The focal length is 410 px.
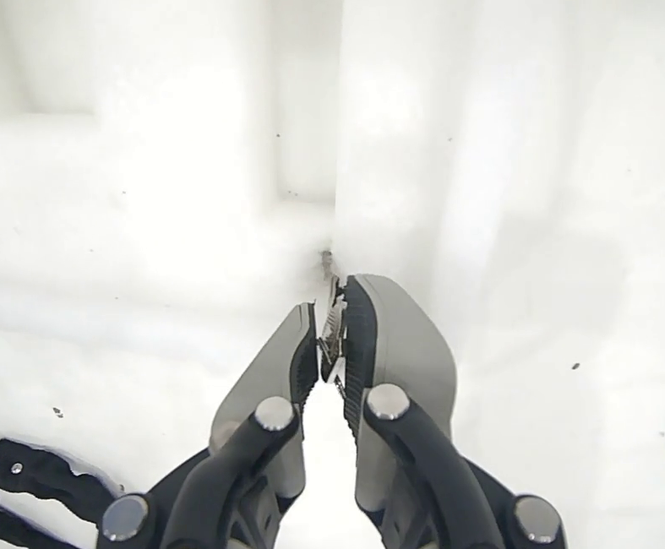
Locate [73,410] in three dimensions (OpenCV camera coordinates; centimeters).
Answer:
(-16.8, 8.7, 25.7)

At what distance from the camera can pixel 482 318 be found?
6.60 inches

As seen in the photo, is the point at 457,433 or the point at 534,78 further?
the point at 457,433

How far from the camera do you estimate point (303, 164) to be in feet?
0.53

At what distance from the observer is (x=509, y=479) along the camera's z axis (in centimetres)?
21.1

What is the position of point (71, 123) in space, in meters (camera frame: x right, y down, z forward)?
(-0.105, -0.061, 0.167)

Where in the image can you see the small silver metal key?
(329,333)

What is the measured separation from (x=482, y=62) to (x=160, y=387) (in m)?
0.22

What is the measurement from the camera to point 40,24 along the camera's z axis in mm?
153

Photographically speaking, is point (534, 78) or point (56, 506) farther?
point (56, 506)

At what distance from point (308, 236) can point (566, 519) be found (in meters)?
0.23

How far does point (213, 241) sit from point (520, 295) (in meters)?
0.13

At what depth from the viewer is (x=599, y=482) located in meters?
0.20

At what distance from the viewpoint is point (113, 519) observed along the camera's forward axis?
6.7 cm

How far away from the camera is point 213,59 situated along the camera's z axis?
0.14 meters

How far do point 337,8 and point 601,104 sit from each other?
0.295 ft

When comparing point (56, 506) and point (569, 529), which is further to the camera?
point (56, 506)

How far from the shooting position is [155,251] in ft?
0.61
